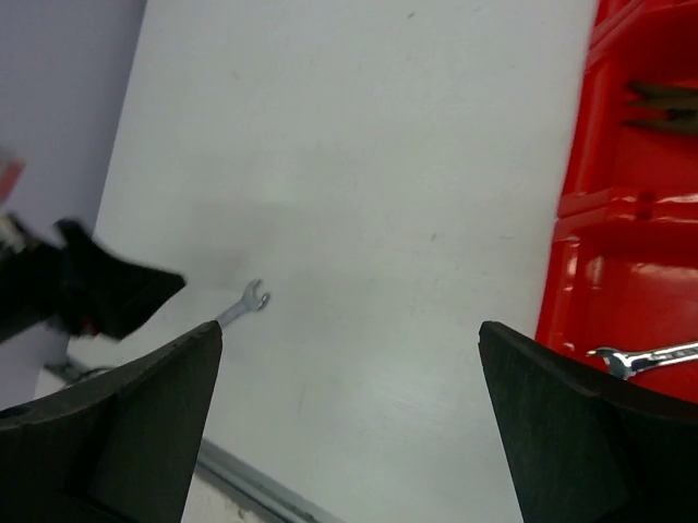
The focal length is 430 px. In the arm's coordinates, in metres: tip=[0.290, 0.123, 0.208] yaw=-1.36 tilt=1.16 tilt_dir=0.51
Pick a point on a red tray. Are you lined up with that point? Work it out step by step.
Red tray: pixel (622, 289)
Going straight down, the gripper lands at: (512, 347)
Gap right in the image ≈ 0.077 m
Gap up in the image ≈ 0.037 m
Image right, in the arm's axes = (cos(yaw), sin(yaw)) = (cos(-1.36), sin(-1.36)) = (0.209, -0.978)
Image up, in the arm's axes = (-sin(yaw), cos(yaw)) = (0.978, 0.209)
Move = gap right × image right + gap up × image up = 0.077 × (0.209, -0.978) + 0.037 × (0.978, 0.209) = (0.052, -0.068) m
Goal = tip + move = (0.290, 0.123) + (0.052, -0.068) = (0.342, 0.055) m
Distance to move = √(0.052² + (-0.068)²) = 0.086 m
Lined up (within 0.02 m)? 0.086 ≥ 0.02, so no
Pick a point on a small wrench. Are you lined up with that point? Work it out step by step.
Small wrench: pixel (251, 304)
Going straight down, the gripper lands at: (512, 347)
Gap right in the image ≈ -0.282 m
Gap up in the image ≈ 0.055 m
Image right, in the arm's axes = (cos(yaw), sin(yaw)) = (cos(-1.36), sin(-1.36)) = (0.209, -0.978)
Image up, in the arm's axes = (-sin(yaw), cos(yaw)) = (0.978, 0.209)
Move = gap right × image right + gap up × image up = -0.282 × (0.209, -0.978) + 0.055 × (0.978, 0.209) = (-0.005, 0.287) m
Goal = tip + move = (0.290, 0.123) + (-0.005, 0.287) = (0.285, 0.410) m
Distance to move = √((-0.005)² + 0.287²) = 0.287 m
Lined up (within 0.02 m)? 0.287 ≥ 0.02, so no
